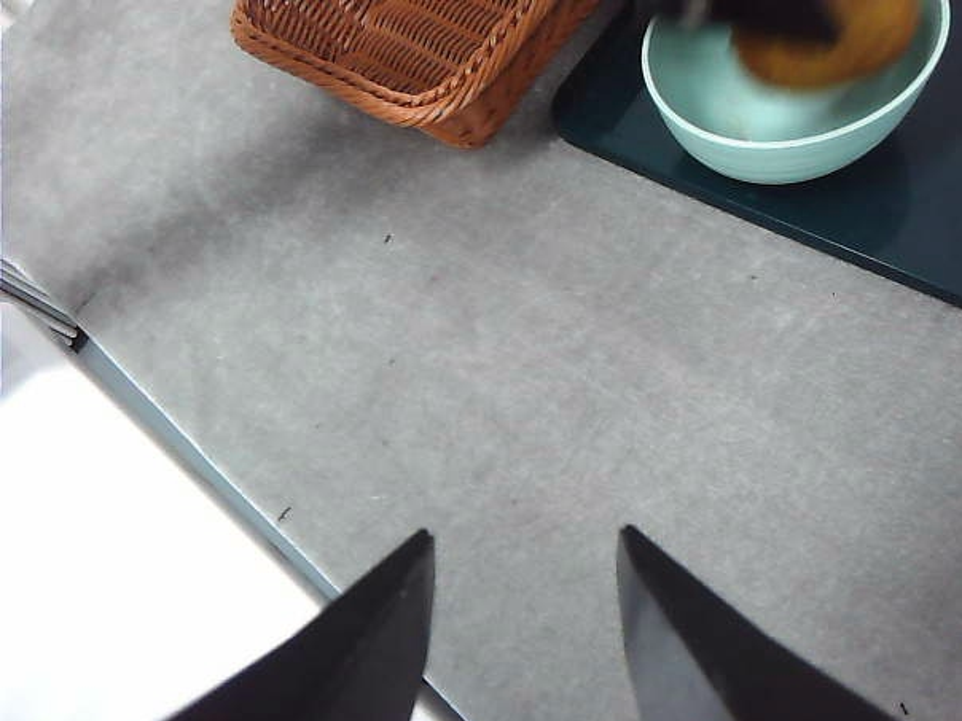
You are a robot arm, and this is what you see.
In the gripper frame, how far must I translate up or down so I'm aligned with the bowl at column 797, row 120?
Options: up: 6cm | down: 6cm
up: 6cm
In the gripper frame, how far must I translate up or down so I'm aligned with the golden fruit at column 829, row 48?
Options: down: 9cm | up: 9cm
up: 9cm
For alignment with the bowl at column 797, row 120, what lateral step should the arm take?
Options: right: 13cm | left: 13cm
right: 13cm
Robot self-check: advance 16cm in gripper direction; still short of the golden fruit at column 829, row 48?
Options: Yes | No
Yes
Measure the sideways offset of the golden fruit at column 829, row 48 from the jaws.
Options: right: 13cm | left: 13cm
right: 13cm
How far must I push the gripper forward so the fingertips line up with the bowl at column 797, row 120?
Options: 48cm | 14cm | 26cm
26cm
